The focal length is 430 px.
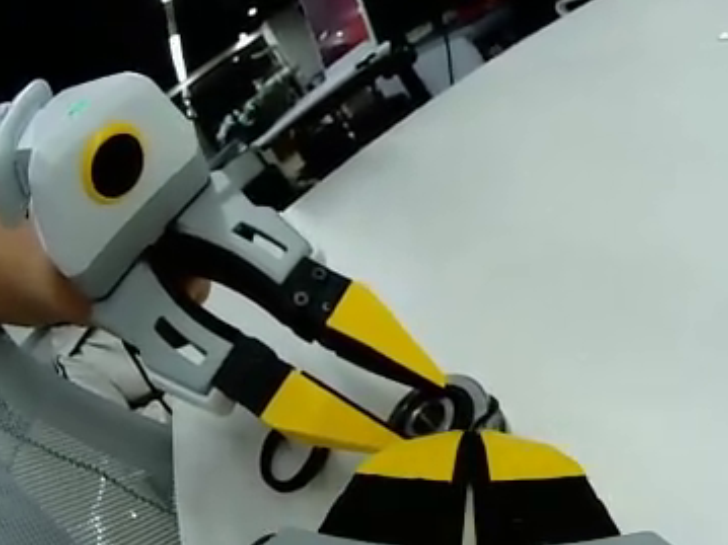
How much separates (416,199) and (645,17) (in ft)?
1.466

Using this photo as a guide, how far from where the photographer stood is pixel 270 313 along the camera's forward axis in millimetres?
171

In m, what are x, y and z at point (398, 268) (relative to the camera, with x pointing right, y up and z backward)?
(0.022, 0.003, -0.281)

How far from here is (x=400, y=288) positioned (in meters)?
0.259

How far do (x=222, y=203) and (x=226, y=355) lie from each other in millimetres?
60

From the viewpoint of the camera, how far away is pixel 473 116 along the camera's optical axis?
0.458m

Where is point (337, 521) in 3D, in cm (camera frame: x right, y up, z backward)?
(-0.7, -4.6, -7.1)

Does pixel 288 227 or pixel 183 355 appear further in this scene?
pixel 288 227

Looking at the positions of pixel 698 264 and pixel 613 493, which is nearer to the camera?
pixel 613 493

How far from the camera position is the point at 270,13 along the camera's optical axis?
4.202 metres

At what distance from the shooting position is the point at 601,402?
0.124 metres

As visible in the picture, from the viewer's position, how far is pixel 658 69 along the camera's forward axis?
0.280m

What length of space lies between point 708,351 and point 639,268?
5.5 centimetres

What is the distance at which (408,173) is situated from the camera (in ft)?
1.392

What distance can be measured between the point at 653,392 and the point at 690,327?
0.095 feet

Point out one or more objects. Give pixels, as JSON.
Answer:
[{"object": "loose black rubber ring", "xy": [290, 464]}]

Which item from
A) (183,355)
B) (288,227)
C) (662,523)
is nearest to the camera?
(662,523)

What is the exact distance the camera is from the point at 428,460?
89 millimetres
